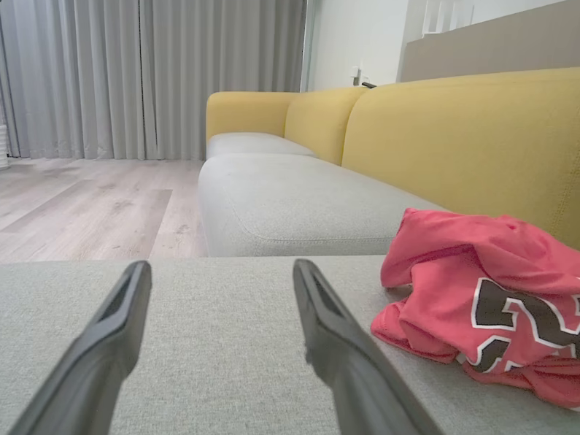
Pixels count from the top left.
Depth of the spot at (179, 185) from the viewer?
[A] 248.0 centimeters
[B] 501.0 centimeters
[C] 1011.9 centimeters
[A]

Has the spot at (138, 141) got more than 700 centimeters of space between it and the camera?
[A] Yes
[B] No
[B]

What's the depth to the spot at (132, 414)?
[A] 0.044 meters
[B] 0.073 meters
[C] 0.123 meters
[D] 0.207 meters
[D]

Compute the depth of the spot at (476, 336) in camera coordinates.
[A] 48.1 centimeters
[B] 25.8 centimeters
[B]

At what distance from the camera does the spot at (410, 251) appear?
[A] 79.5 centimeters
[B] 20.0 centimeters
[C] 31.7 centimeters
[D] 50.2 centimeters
[C]

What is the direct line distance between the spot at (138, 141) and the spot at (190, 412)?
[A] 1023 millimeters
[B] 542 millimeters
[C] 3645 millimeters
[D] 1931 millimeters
[C]

